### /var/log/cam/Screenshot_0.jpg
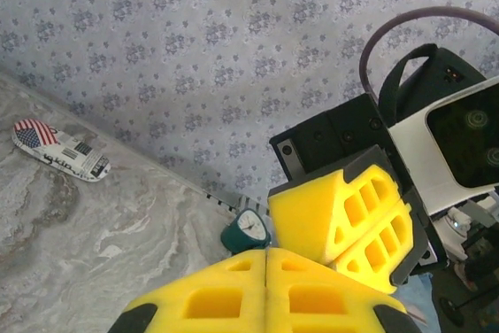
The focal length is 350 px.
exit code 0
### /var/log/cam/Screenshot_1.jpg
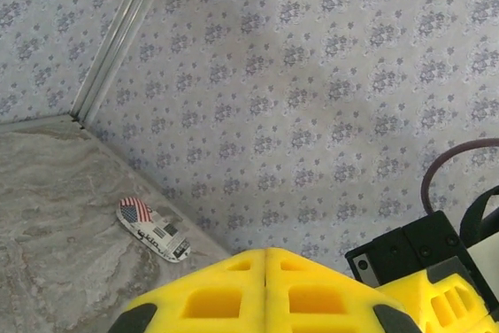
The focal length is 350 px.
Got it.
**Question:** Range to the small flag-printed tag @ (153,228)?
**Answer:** 64.7 centimeters

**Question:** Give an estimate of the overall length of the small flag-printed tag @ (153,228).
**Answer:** 16.5 centimeters

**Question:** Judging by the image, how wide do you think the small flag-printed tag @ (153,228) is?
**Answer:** 6.3 centimeters

